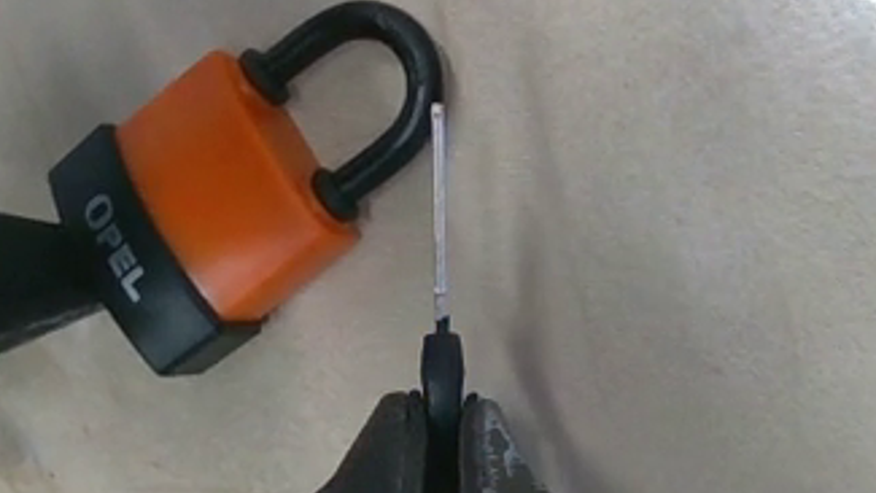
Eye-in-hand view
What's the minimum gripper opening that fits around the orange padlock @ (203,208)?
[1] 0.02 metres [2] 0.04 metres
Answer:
2
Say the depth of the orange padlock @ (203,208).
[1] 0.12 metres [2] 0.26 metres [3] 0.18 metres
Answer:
3
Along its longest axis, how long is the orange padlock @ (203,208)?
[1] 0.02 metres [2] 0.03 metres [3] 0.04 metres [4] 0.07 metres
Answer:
4
